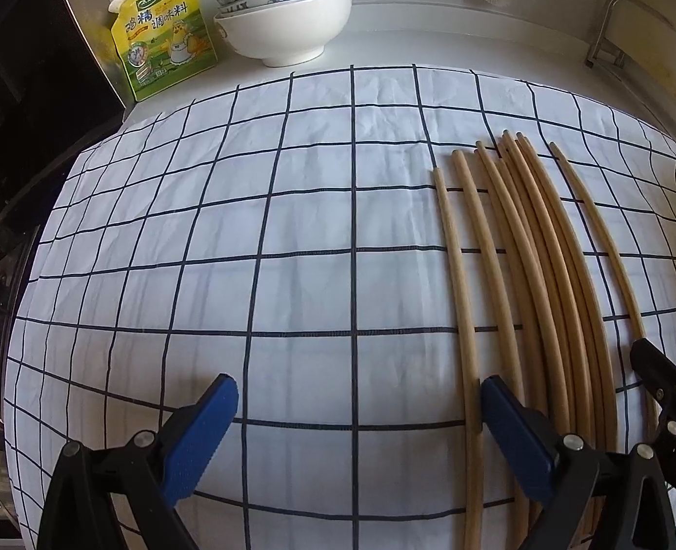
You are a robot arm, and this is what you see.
the white cloth at pixel 261,240 z-depth: 150 millimeters.
Euclidean pixel 389,66–the white cloth at pixel 261,240: 165 millimeters.
pixel 389,66 depth estimate: 186 millimeters.
true distance pixel 338,294 to pixel 589,220: 160 millimeters.
pixel 531,350-to-pixel 244,308 depth gap: 28 millimeters.
pixel 413,365 distance to camera: 114 millimeters.
pixel 565,359 camera depth: 100 millimeters.
pixel 338,294 z distance from camera: 131 millimeters.
